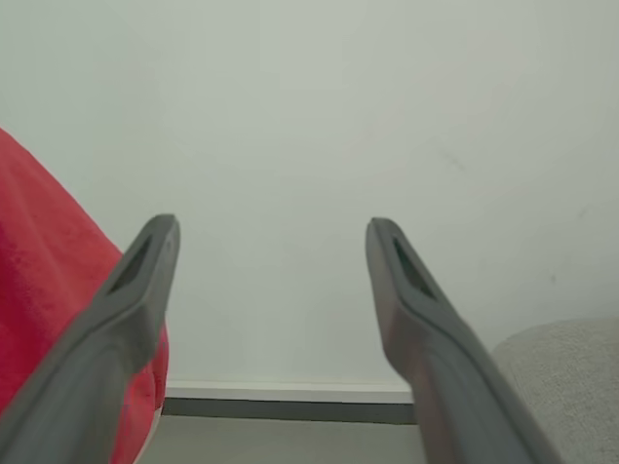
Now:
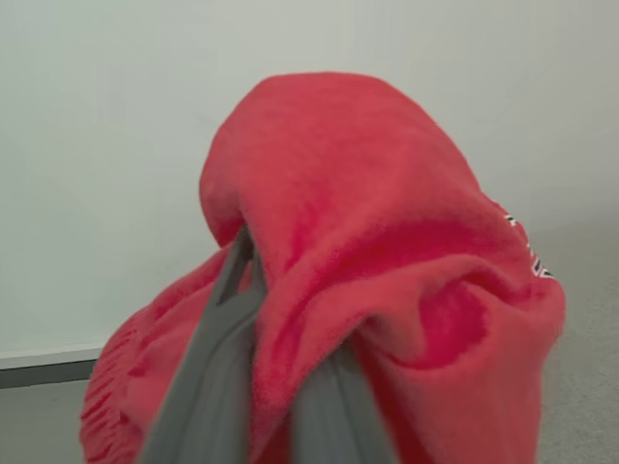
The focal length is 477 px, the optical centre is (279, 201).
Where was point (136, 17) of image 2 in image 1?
[388, 53]
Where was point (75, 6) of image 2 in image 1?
[328, 49]
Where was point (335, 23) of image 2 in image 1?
[618, 40]
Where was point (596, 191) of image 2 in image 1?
out of view
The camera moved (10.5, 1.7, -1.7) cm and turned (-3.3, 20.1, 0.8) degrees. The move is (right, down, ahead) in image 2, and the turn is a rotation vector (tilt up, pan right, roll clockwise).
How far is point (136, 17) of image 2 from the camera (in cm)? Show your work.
Same point in image 1: (388, 53)
Lens distortion: small
Corrected for the turn = (388, 53) rotated by (3.3, -20.1, -0.8) degrees = (217, 25)
Parallax in x = 217 - 136 = 81 px
Pixels from centre = 217 - 279 = -62 px
Depth = (focal length * move right - pixels from centre * move ahead) / parallax = (477 * 10.5 - (-62) * (-1.7)) / 81 = (5008.5 - 105.4) / 81 = 4903.1 / 81 = 60.5 cm
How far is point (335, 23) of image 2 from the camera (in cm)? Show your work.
Same point in image 1: (618, 40)
Lens distortion: too large to triangulate
Depth ≈ 64.3 cm
